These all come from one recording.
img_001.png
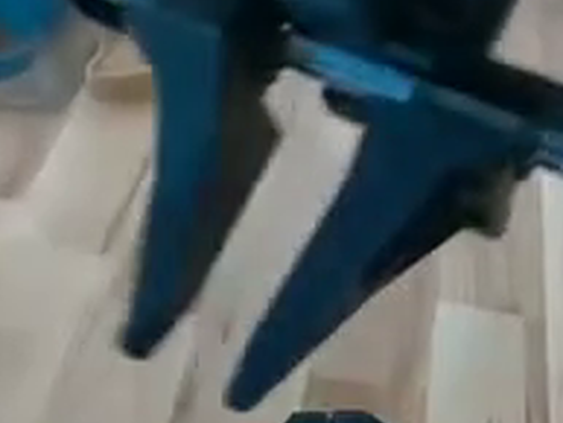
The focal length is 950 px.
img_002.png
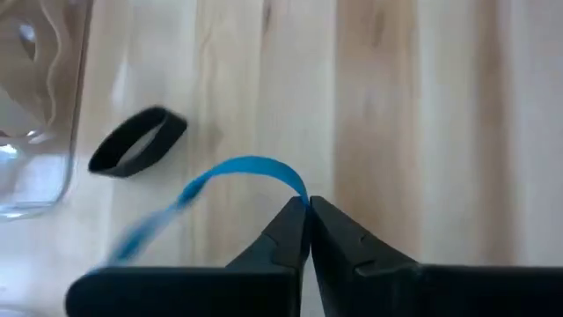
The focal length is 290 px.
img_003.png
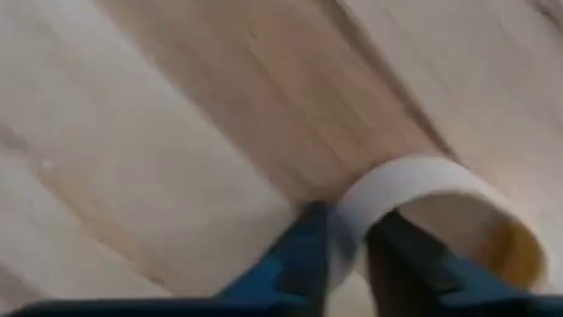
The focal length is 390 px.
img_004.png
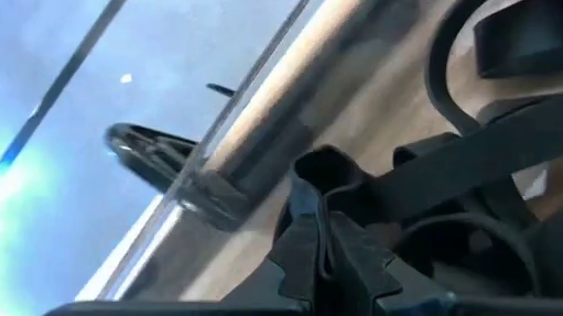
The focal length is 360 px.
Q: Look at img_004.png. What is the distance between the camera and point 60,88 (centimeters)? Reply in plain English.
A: Point 60,88 sits about 155.9 centimeters away.
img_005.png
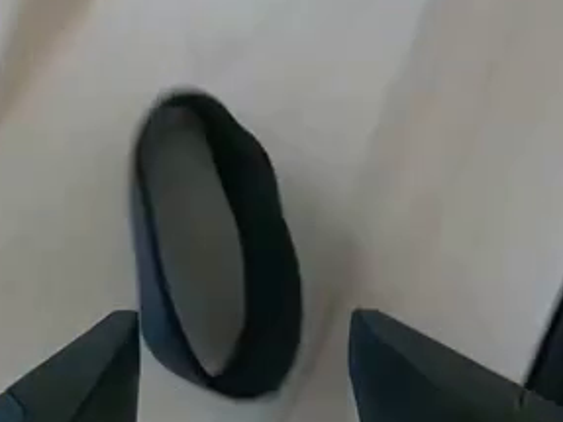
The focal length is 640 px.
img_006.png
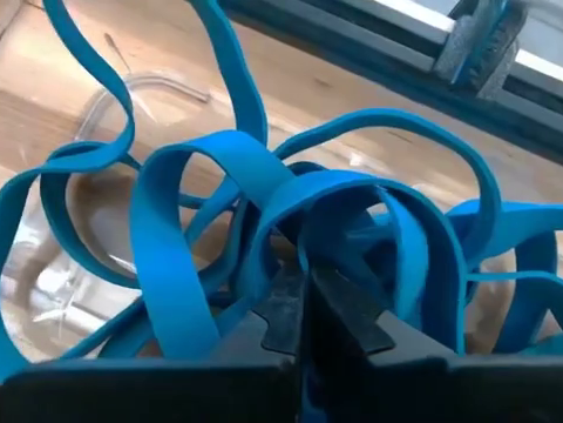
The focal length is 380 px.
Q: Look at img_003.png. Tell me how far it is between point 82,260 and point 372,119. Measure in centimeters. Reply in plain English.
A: It's about 9.9 centimeters.
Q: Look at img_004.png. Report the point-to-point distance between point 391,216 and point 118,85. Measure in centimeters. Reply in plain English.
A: It's about 152.0 centimeters.
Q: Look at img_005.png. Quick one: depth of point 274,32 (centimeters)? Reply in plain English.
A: Approximately 12.9 centimeters.
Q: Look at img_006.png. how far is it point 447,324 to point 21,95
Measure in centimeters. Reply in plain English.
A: Estimated: 17.6 centimeters.
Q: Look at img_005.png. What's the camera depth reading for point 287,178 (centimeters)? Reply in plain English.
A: Depth: 13.1 centimeters.
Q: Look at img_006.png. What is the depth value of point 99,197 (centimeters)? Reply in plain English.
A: 14.4 centimeters, roughly.
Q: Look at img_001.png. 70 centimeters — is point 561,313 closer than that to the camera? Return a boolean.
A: true
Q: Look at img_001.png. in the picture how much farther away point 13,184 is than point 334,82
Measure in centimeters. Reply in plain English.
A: Something like 18.7 centimeters.
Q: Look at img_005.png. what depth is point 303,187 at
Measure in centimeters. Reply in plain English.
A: 13.2 centimeters.
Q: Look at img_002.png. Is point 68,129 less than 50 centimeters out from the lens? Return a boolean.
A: true
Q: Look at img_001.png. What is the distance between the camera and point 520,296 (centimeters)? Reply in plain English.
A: 38.2 centimeters from the camera.
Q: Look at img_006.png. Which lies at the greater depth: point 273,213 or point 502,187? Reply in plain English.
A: Point 502,187 is further.
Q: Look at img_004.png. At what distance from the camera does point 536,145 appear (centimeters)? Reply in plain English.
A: Somewhere near 9.7 centimeters.
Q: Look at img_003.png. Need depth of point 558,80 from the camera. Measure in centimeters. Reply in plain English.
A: Estimated at 8.6 centimeters.
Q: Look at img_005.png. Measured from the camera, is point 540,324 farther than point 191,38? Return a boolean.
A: true
